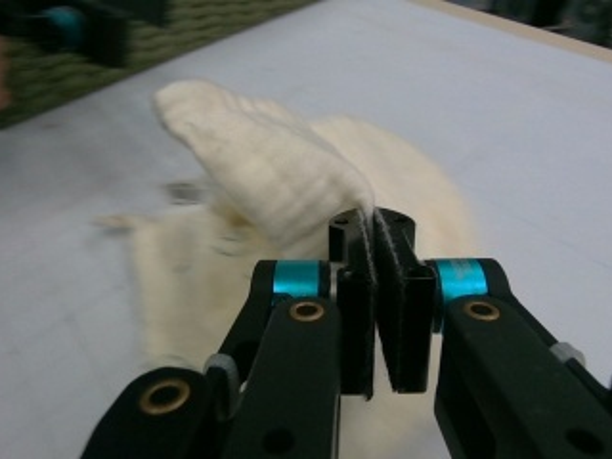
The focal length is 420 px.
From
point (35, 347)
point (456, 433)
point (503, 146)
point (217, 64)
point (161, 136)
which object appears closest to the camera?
point (456, 433)

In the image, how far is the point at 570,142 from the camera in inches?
10.04

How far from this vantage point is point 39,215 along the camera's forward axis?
0.248m

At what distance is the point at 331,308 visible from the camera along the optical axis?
0.070 metres

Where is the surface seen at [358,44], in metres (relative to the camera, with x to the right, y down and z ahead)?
(0.047, -0.166, 0.370)

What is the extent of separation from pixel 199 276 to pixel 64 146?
16.9 cm

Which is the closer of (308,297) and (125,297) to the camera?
(308,297)

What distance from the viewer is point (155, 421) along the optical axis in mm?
52

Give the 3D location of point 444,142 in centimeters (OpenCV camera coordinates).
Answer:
(9.0, -5.6, 26.5)

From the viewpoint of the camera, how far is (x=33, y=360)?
184 mm

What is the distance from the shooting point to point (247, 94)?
12.77 inches

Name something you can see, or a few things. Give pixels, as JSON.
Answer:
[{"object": "cloth", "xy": [274, 173]}]

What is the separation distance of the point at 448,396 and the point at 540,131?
9.94 inches

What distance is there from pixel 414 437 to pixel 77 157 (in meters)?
0.266

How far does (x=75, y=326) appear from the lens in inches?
7.63

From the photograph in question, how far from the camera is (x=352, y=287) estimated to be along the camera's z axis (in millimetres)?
78

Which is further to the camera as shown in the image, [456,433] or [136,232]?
[136,232]

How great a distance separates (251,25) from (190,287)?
0.309m
